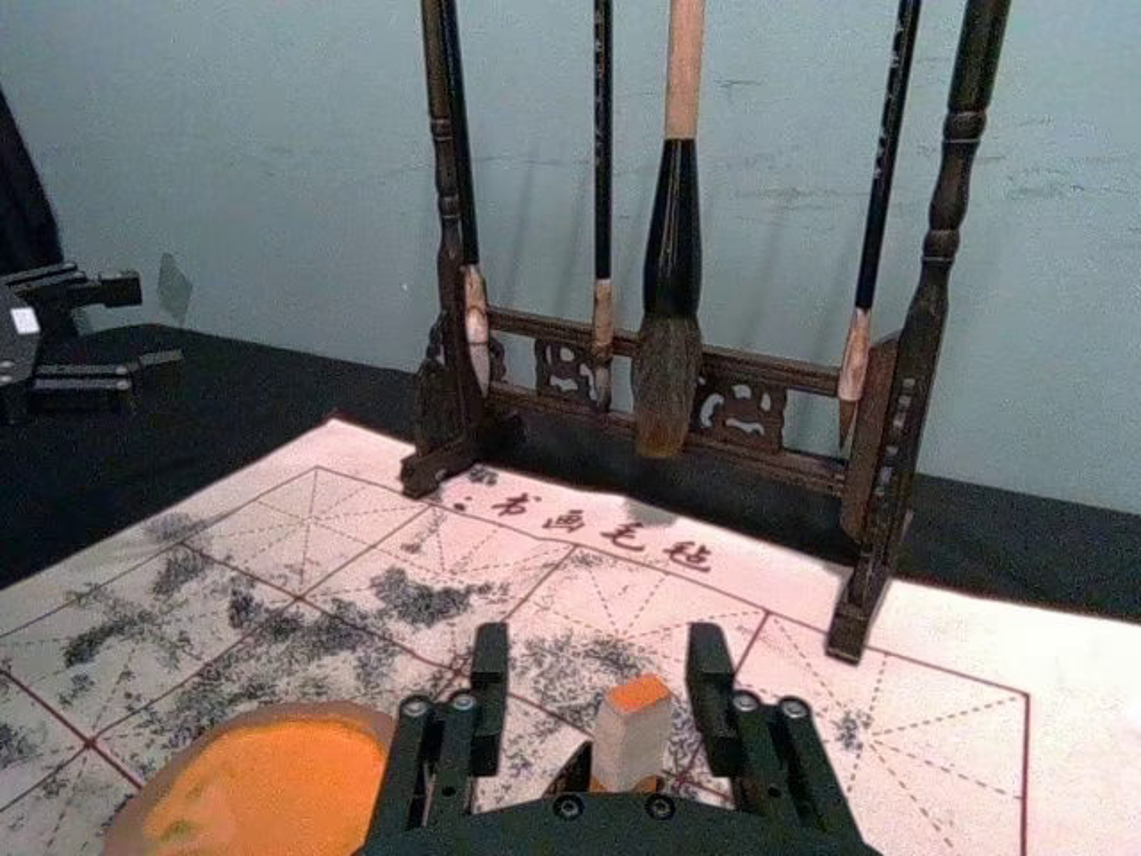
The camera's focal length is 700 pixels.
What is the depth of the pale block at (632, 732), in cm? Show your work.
Actual size: about 2.0 cm
Edges: (594, 729), (668, 736)
Size in pixels = sqrt((668 - 594)^2 + (736 - 729)^2) = 74 px
Depth = focal length * actual size / size in pixels = 700 * 2.0 / 74 = 18.9 cm
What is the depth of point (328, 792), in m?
0.225
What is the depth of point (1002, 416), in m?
0.391
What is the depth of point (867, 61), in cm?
36.5
